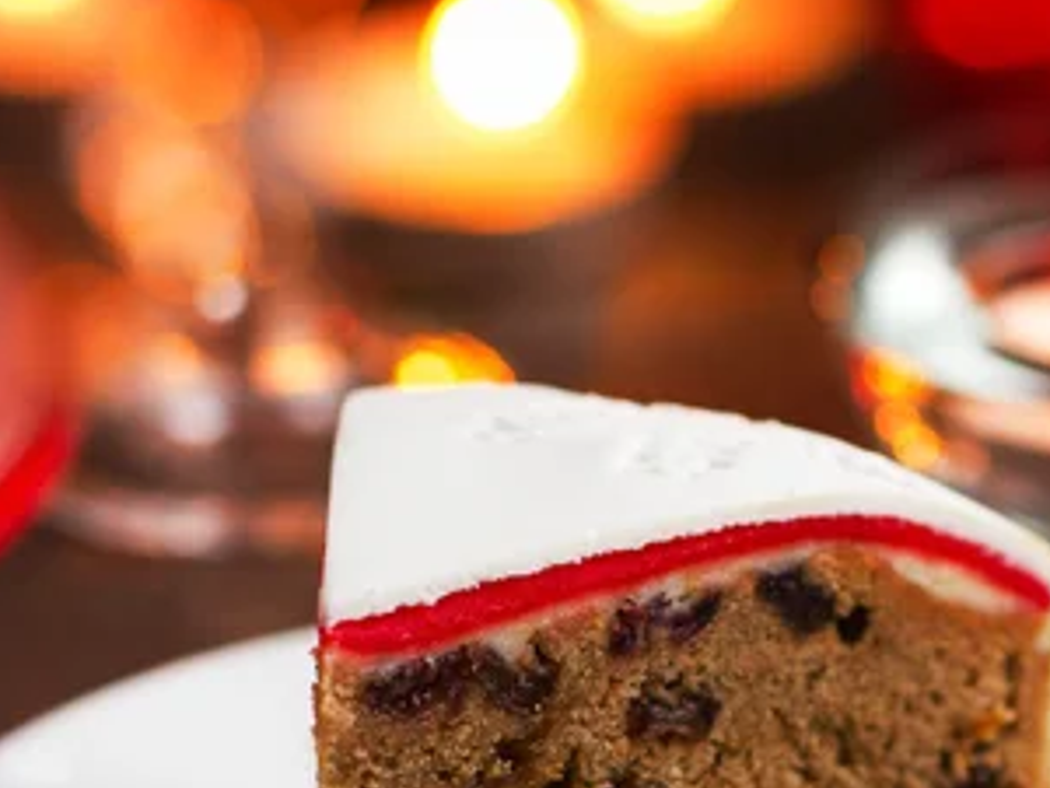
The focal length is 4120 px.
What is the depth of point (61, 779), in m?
0.483
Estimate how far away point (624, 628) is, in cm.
42.9
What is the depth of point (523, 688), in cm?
42.7
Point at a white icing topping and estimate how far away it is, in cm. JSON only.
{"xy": [610, 495], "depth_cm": 42.8}
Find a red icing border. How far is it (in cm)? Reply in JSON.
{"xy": [656, 565], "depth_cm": 42.7}
